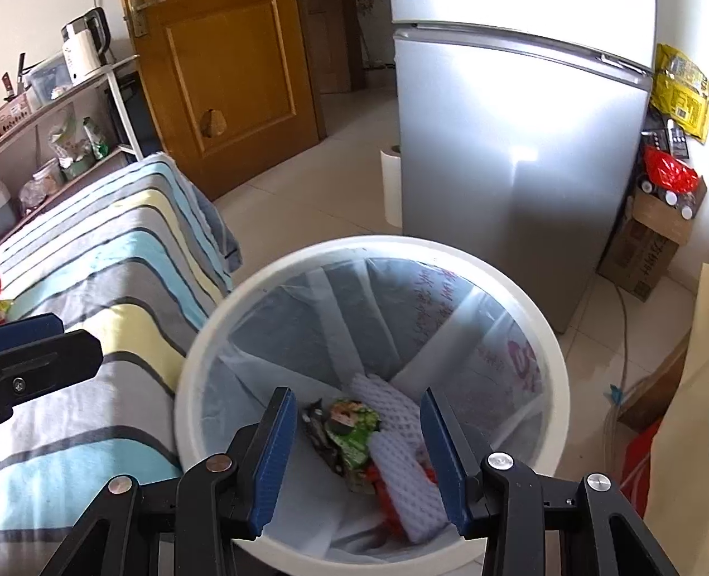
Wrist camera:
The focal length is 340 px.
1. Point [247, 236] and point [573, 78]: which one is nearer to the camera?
Point [573, 78].
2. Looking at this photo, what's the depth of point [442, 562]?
About 4.3 in.
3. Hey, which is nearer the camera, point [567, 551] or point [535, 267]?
Point [567, 551].
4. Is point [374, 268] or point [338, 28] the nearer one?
Point [374, 268].
